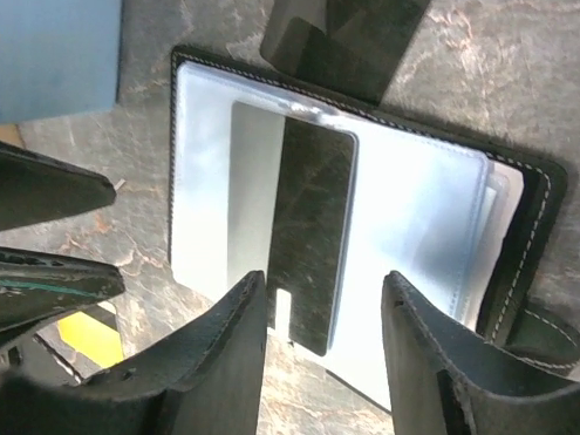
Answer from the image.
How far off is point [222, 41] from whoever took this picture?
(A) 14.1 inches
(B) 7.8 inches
B

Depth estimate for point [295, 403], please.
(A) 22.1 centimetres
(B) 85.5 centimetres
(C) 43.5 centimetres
A

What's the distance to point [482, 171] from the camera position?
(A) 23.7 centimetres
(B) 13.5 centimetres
B

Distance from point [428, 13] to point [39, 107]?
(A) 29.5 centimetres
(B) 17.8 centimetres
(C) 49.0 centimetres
B

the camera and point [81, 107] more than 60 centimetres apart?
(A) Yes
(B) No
B

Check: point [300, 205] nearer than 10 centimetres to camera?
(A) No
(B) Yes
A

